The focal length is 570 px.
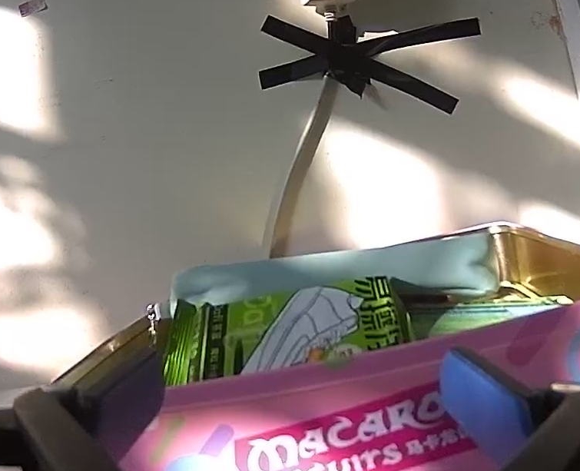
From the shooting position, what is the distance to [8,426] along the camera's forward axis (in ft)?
0.27

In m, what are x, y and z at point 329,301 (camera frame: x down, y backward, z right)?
(0.036, -0.308, 0.021)

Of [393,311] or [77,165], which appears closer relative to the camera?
[393,311]

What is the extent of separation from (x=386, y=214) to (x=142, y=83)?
0.28 meters

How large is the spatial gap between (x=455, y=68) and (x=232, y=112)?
23.3cm

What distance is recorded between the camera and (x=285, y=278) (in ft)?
1.12

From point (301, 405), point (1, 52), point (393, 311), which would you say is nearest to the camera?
point (301, 405)

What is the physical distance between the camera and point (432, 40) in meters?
0.55

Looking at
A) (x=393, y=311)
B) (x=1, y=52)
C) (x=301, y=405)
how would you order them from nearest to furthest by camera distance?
(x=301, y=405), (x=393, y=311), (x=1, y=52)

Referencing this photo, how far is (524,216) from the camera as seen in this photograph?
1.884ft

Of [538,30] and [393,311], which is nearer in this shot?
[393,311]

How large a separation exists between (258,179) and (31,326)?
11.33 inches

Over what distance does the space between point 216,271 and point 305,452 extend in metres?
0.16

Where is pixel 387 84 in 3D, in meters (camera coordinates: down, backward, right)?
(-0.151, -0.552, 0.097)

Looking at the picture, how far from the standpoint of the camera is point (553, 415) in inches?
3.21

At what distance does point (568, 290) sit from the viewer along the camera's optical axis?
364mm

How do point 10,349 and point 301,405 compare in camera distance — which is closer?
point 301,405

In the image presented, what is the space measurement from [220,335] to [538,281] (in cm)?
27.6

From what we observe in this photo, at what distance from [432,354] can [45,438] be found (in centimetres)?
16.8

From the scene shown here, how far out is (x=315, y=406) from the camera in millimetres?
221

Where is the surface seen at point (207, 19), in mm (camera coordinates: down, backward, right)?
(-214, -538, -84)

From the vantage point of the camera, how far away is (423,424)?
0.22 metres

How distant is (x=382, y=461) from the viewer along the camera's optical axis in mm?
222
